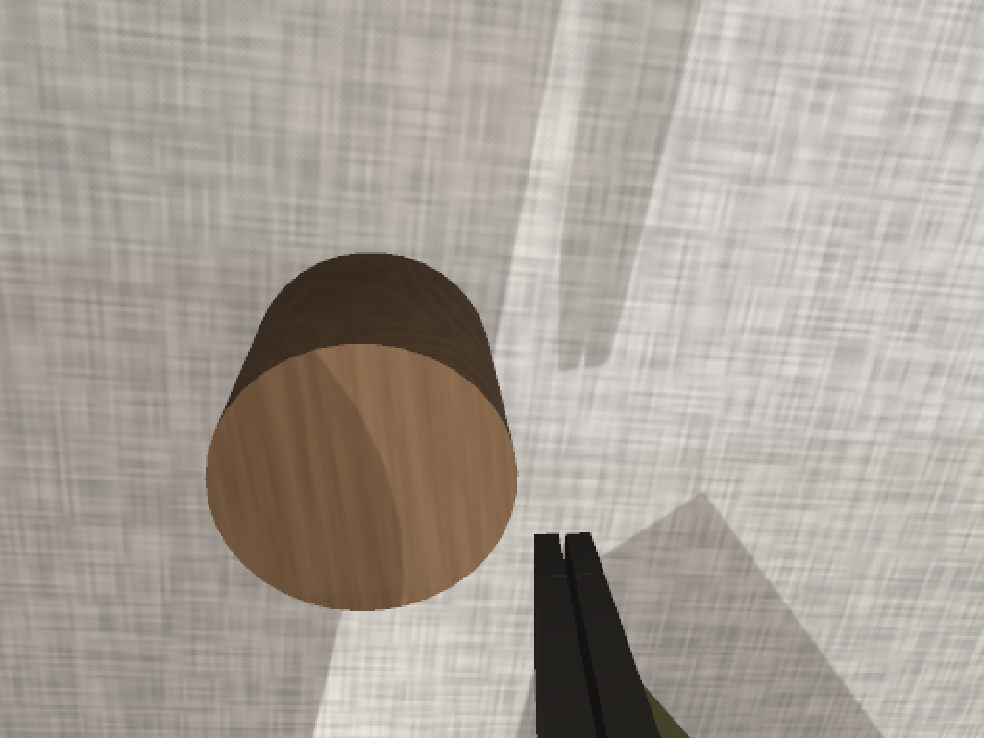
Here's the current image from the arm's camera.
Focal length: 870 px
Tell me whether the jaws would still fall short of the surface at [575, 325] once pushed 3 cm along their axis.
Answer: No.
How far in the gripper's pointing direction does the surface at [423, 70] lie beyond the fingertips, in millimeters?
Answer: 19
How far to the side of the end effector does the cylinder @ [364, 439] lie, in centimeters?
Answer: 2.2 to the left
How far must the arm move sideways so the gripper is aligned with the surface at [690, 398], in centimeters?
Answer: 2.0 to the right
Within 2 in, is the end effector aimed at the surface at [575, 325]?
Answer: Yes.
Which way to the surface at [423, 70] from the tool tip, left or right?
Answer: left
